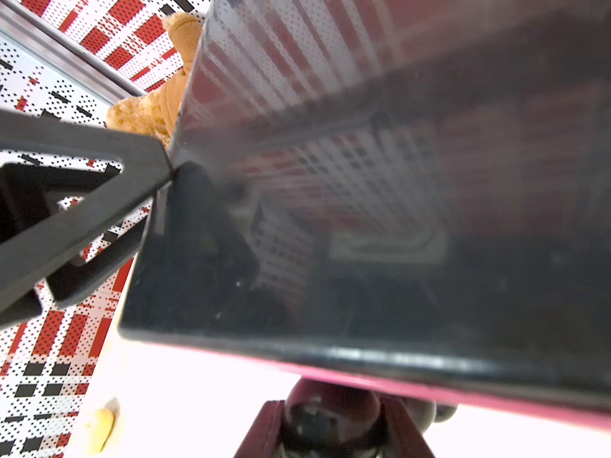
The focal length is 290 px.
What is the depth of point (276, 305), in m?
0.069
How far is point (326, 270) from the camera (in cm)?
6.7
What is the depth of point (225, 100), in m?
0.117
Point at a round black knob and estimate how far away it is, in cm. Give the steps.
Position in the image: (333, 427)
Opposite edges: (283, 427), (380, 445)
Apparent span = √((380 − 283)² + (445 − 427)²) = 99 px
Physical span ≈ 2.5 cm
Distance = focal length × physical span ÷ apparent span = 290 × 2.5 ÷ 99 = 7.3 cm
